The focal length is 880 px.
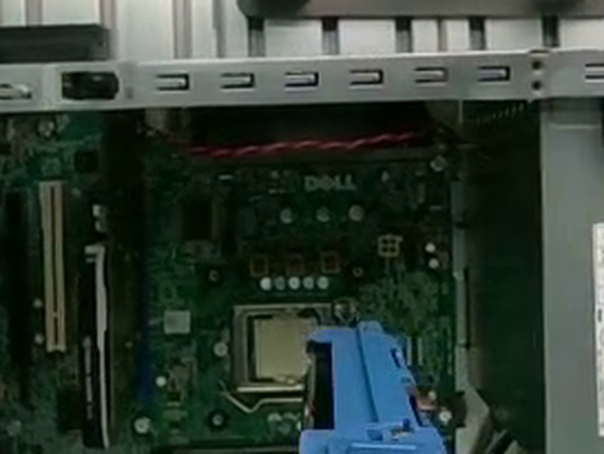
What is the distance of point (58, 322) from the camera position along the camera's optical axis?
444 mm

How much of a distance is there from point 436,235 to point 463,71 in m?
0.169

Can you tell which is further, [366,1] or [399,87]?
[366,1]

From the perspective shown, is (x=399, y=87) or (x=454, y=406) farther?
(x=454, y=406)

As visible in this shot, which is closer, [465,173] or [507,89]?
[507,89]

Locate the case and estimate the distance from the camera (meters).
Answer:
[344, 74], 0.296 meters

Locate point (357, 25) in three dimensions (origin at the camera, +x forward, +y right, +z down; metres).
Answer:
(0.463, 0.030, -0.107)

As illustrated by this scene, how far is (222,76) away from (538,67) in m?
0.109

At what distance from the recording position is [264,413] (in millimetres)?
459

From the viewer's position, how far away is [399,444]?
0.162 meters

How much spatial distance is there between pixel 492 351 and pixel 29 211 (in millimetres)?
241

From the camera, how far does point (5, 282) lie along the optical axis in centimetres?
45.4

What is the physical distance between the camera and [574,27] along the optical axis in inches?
18.30

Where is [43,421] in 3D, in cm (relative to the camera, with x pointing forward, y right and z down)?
(45.9, -13.3, 10.0)

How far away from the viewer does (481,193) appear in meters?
0.426

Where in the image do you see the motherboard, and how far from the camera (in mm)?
(253, 284), 455 mm

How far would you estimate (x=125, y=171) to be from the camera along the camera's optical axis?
17.79 inches

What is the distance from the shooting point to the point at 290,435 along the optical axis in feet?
1.509

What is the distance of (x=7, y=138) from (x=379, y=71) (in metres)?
0.235
